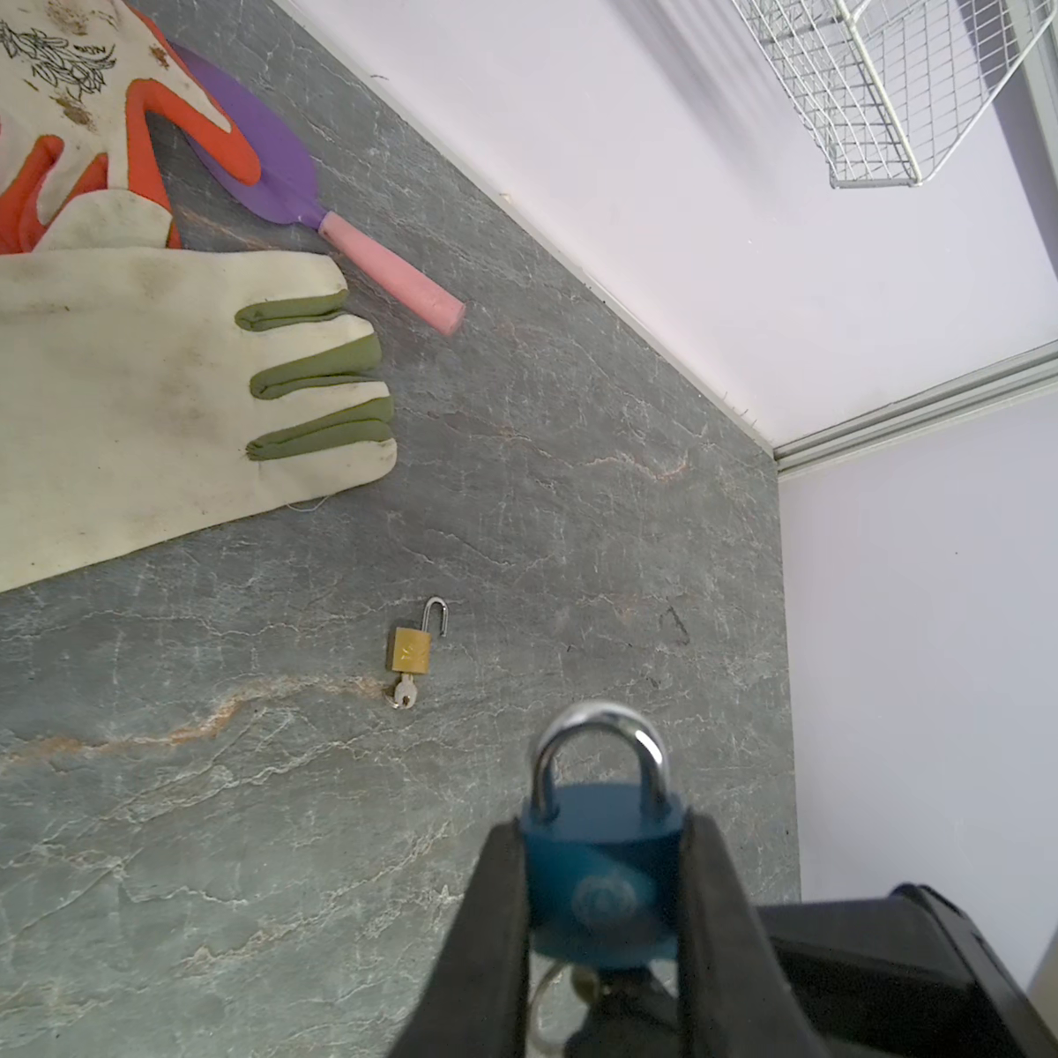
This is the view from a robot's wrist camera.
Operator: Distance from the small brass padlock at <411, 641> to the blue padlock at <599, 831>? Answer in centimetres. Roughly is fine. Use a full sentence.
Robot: Measured point to point, the blue padlock at <599, 831> and the small brass padlock at <411, 641> are 30 cm apart.
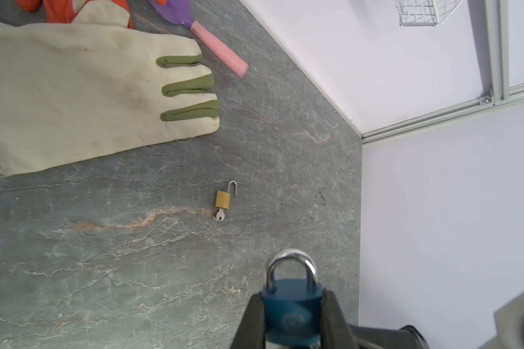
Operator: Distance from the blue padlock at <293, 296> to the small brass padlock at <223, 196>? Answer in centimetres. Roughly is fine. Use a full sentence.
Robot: Measured point to point, the small brass padlock at <223, 196> and the blue padlock at <293, 296> are 29 cm apart.
